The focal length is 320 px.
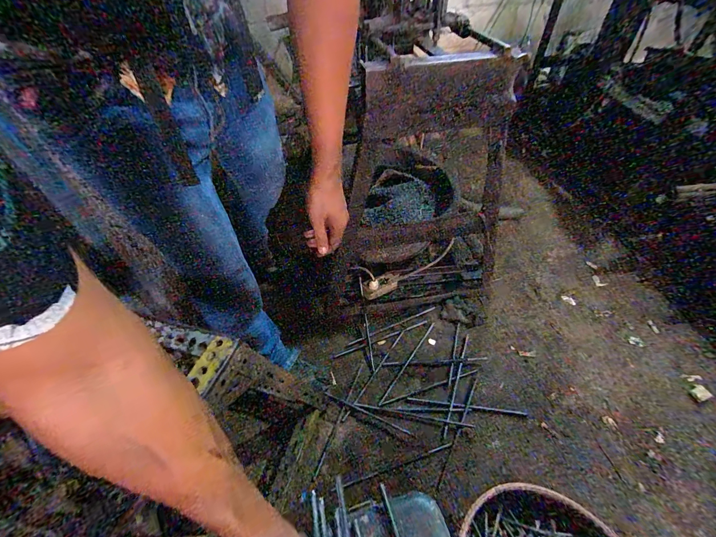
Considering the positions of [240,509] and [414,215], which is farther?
[414,215]

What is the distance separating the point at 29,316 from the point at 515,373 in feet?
3.275

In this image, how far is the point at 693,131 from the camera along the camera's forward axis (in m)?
0.316

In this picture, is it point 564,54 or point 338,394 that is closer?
point 338,394

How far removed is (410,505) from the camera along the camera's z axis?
42.0 cm

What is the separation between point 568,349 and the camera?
37.12 inches

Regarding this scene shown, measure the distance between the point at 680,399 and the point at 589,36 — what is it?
179.1 cm

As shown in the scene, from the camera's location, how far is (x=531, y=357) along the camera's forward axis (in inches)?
36.41

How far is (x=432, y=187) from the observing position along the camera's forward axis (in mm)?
1165

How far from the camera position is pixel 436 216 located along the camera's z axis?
1141mm

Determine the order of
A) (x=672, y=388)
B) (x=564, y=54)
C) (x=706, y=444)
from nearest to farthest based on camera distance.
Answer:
(x=706, y=444), (x=672, y=388), (x=564, y=54)

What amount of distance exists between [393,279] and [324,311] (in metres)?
0.255

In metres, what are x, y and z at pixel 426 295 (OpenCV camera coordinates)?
(0.221, 0.088, 1.037)

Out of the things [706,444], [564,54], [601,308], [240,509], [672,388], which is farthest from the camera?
[564,54]

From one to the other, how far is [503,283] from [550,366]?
28.4cm

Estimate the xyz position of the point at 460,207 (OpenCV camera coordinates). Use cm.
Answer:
(35.5, -21.0, 110.6)

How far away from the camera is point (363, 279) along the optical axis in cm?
103.3

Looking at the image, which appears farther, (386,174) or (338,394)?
(386,174)

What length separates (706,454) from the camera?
2.380ft

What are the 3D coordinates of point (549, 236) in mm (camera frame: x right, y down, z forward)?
(715, -120, 1189)

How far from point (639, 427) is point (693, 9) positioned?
130.6 cm

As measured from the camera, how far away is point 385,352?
3.127 feet

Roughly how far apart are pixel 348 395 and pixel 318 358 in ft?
0.431
